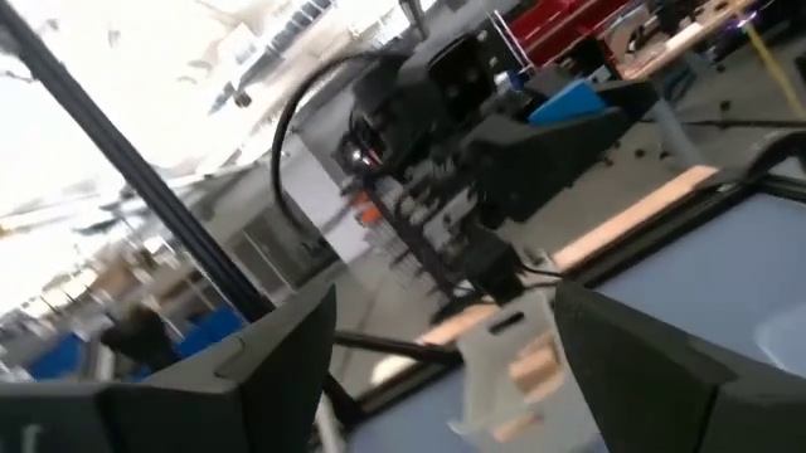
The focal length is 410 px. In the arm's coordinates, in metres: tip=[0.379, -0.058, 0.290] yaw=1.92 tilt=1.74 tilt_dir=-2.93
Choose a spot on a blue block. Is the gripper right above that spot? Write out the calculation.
Blue block: pixel (574, 101)
Where the gripper would land: below the picture
Offset right in the picture ≈ 0.101 m
Offset up in the picture ≈ 0.104 m
Picture right, in the arm's axes = (cos(yaw), sin(yaw)) = (cos(1.92), sin(1.92)) = (-0.342, 0.940)
Picture up, in the arm's axes = (-sin(yaw), cos(yaw)) = (-0.940, -0.342)
Move = offset right · picture right + offset up · picture up = 0.101 · (-0.342, 0.940) + 0.104 · (-0.940, -0.342) = (-0.132, 0.059) m
Goal = tip + move = (0.379, -0.058) + (-0.132, 0.059) = (0.247, 0.001) m
Distance to move = √((-0.132)² + 0.059²) = 0.145 m
Lined up (within 0.02 m)? 0.145 ≥ 0.02, so no
